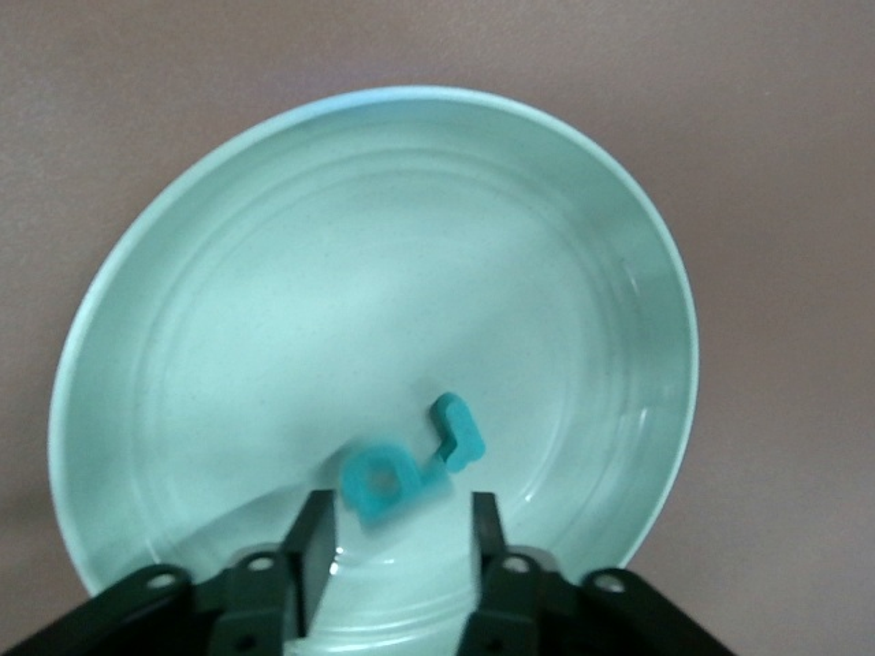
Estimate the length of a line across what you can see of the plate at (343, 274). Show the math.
True span: about 19.4 cm
Opposite edges: (58, 371), (697, 371)
Apparent span = 697 - 58 = 639 px
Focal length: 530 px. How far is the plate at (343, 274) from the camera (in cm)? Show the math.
Distance = focal length * true span / apparent span = 530 * 19.4 / 639 = 16.1 cm
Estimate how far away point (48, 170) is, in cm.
13.5
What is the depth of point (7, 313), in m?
0.14
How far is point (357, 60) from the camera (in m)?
0.15
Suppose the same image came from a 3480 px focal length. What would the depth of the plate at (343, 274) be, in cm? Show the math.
Distance = focal length * true span / apparent span = 3480 * 19.4 / 639 = 105.7 cm
